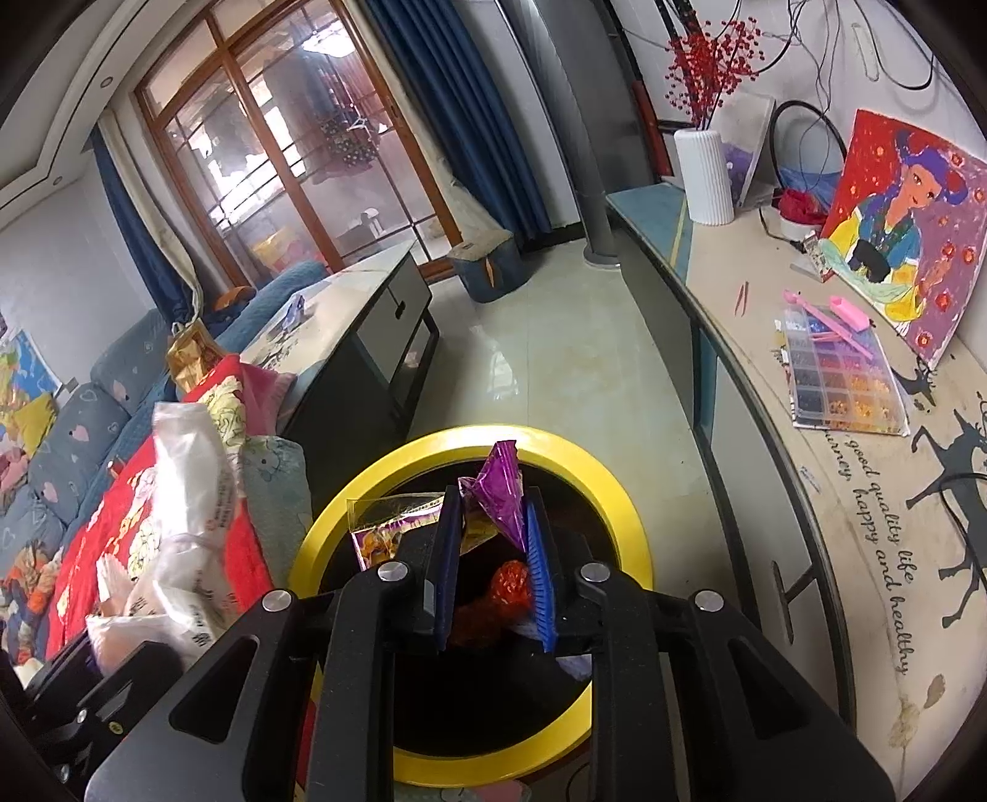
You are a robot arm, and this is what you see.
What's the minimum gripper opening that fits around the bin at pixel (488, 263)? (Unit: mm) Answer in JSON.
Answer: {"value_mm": 280}
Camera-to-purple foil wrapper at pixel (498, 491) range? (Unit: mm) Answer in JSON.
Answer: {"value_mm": 113}
